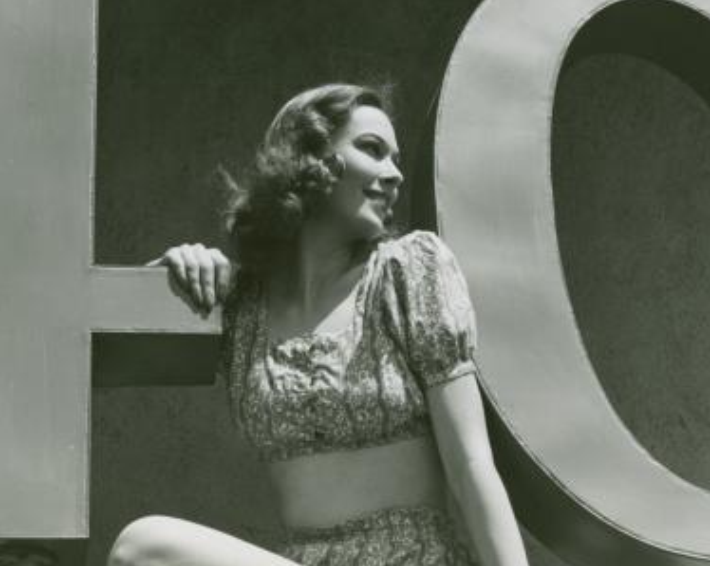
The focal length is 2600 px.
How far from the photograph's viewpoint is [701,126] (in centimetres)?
729

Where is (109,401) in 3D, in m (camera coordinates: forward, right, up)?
(7.15, -0.68, -0.33)

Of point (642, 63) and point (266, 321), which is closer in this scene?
point (266, 321)

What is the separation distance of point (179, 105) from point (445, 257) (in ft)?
6.21

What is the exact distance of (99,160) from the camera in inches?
281

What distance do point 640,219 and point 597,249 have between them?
149 mm

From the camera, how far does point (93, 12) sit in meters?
5.68

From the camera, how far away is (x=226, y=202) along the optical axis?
584 centimetres

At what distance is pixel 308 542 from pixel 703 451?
217cm

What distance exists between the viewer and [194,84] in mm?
7134

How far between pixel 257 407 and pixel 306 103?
2.28 feet

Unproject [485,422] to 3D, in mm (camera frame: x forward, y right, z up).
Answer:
(5370, 268, -288)

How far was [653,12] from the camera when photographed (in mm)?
6071

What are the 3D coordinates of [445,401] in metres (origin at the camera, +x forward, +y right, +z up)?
(5.29, 0.18, -0.24)

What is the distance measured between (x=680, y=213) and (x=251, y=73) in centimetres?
127

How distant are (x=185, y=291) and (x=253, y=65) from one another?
5.91 feet

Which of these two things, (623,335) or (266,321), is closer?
(266,321)

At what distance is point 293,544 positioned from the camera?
213 inches

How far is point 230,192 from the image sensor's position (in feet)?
18.8

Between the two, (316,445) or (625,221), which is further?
(625,221)

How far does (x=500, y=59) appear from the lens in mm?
5832
